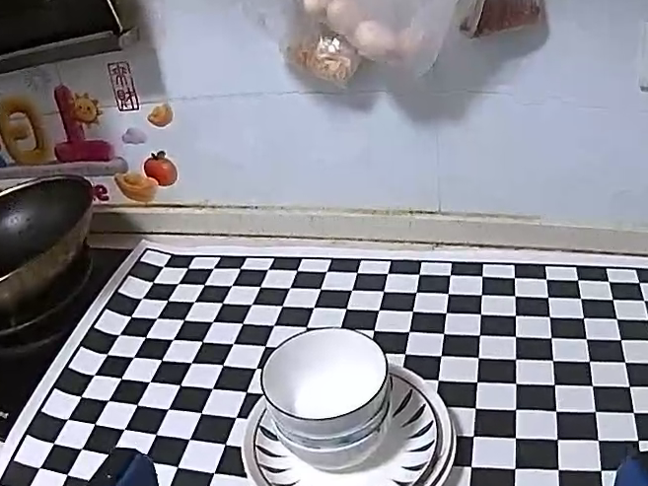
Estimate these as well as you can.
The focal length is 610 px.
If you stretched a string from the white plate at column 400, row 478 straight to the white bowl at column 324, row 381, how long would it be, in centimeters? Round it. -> The vector from the white plate at column 400, row 478 to the white bowl at column 324, row 381 has a length of 11 cm.
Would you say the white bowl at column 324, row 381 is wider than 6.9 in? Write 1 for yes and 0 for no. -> 0
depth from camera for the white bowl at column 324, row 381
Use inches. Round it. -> In this image, the depth of the white bowl at column 324, row 381 is roughly 20 in.
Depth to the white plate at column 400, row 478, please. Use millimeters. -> The distance from the camera to the white plate at column 400, row 478 is 522 mm.
